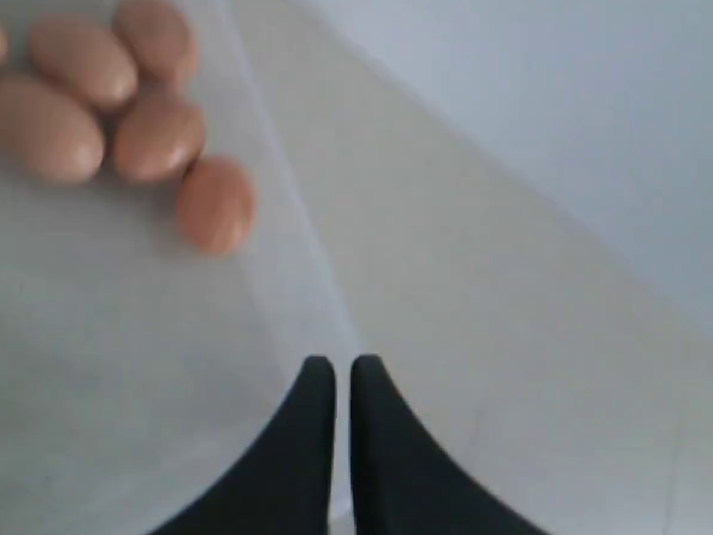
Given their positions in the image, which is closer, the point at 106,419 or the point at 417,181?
the point at 106,419

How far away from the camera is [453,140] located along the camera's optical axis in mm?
506

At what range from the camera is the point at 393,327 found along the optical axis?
1.365ft

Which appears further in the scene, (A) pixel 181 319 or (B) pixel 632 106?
(B) pixel 632 106

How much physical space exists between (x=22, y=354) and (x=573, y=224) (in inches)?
18.79

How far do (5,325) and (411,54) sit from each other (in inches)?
13.06

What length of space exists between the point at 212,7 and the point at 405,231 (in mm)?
208

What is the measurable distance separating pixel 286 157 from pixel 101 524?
0.239 m

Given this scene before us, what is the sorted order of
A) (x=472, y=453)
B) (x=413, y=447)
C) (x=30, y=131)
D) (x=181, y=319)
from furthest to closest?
1. (x=472, y=453)
2. (x=181, y=319)
3. (x=30, y=131)
4. (x=413, y=447)

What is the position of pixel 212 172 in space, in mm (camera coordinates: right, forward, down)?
(-78, 320, -51)

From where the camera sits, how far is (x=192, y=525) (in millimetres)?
67

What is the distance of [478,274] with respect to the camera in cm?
48.0

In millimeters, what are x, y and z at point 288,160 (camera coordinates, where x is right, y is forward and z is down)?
(-47, 403, -73)

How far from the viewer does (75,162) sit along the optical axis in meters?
0.276

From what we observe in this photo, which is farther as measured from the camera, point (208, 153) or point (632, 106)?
point (632, 106)

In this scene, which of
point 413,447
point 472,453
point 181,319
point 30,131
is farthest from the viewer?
point 472,453

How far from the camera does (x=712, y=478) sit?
23.69 inches

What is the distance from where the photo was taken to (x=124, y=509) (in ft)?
0.969

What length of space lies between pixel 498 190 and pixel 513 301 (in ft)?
0.328

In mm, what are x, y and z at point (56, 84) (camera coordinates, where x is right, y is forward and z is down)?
(-150, 293, -91)

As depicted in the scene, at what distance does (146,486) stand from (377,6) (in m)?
0.344

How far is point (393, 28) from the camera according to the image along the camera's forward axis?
0.438 meters

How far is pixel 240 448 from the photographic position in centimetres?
33.4
